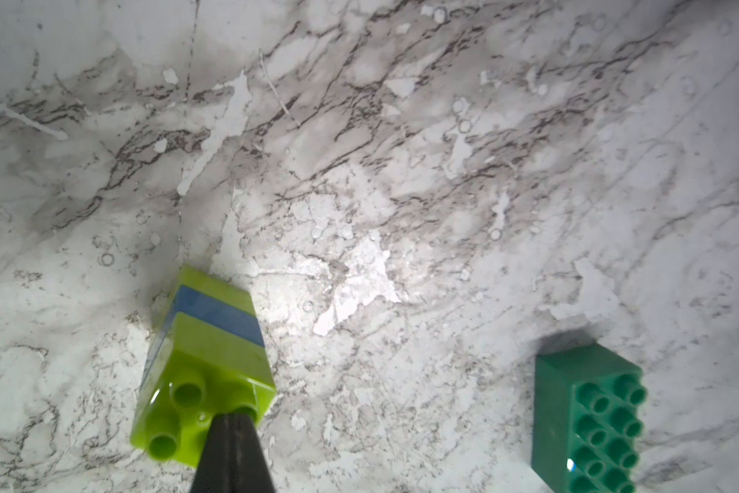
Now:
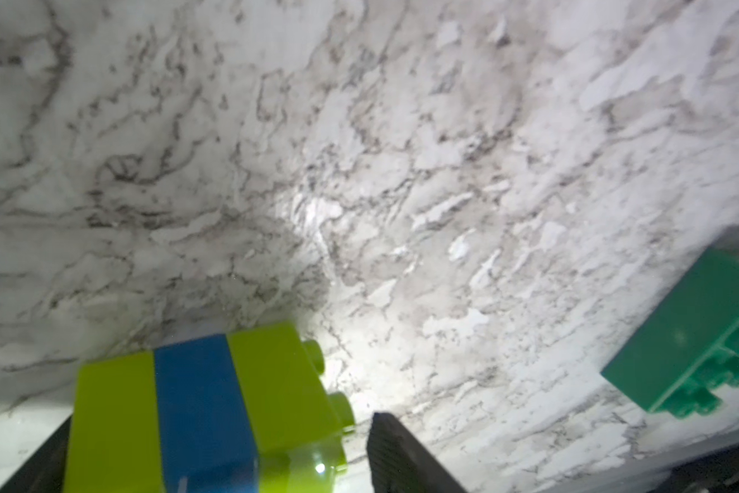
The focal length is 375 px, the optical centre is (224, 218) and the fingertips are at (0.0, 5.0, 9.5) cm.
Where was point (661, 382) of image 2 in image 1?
[560, 473]
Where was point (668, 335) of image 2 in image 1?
[546, 429]
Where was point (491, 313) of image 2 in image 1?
[361, 450]
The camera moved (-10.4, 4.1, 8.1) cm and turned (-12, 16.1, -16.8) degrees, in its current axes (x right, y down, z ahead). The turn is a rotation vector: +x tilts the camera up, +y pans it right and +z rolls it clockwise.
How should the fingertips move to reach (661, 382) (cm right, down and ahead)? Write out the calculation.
Match in image 1: (560, 473)
Lens distortion: small
Without the rotation = (560, 473) rotated by (12, -16.1, 16.8) degrees = (329, 395)
Disparity in x = 329 - 661 = -332 px
Pixels from centre = 329 - 224 = 105 px
Depth = (focal length * move right - pixels from centre * move ahead) / disparity = (375 * (-10.4) - 105 * 8.1) / (-332) = (-3900 - 850.5) / (-332) = -4750.5 / (-332) = 14.3 cm
Right of the camera: about 16.8 cm
Down from the camera: about 5.9 cm
Offset = (right, down, depth) - fingertips = (16.8, 5.9, 14.3) - (0.0, 5.0, 9.5) = (16.8, 0.9, 4.8) cm
Would the fingertips close on that exact spot? no
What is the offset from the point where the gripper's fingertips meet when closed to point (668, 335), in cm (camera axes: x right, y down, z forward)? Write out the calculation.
Match in image 1: (546, 429)
Lens distortion: small
Without the rotation = (546, 429) rotated by (12, -16.1, 16.8) degrees = (332, 364)
Disparity in x = 332 - 668 = -336 px
Pixels from centre = 332 - 224 = 108 px
Depth = (focal length * move right - pixels from centre * move ahead) / disparity = (375 * (-10.4) - 108 * 8.1) / (-336) = (-3900 - 874.8) / (-336) = -4774.8 / (-336) = 14.2 cm
Right of the camera: about 16.9 cm
Down from the camera: about 4.1 cm
Offset = (right, down, depth) - fingertips = (16.9, 4.1, 14.2) - (0.0, 5.0, 9.5) = (16.9, -0.9, 4.7) cm
Would the fingertips close on that exact spot? no
